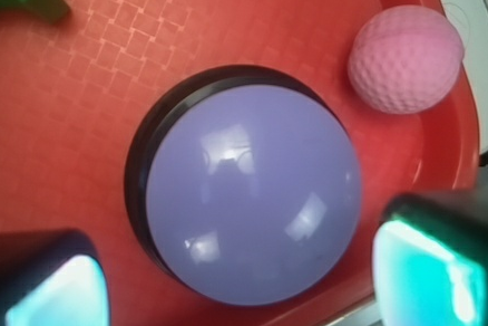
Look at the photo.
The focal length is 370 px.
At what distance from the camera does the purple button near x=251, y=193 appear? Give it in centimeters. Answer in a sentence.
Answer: The purple button near x=251, y=193 appears at a camera distance of 11.0 centimeters.
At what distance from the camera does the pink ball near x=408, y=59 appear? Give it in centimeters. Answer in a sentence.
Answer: The pink ball near x=408, y=59 appears at a camera distance of 12.4 centimeters.
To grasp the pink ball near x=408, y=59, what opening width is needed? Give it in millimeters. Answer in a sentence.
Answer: To grasp the pink ball near x=408, y=59, the gripper must open about 39 millimeters.
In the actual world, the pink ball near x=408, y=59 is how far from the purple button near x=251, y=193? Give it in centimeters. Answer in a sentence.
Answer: Taking depth into account, the pink ball near x=408, y=59 and the purple button near x=251, y=193 are 7.0 centimeters apart.
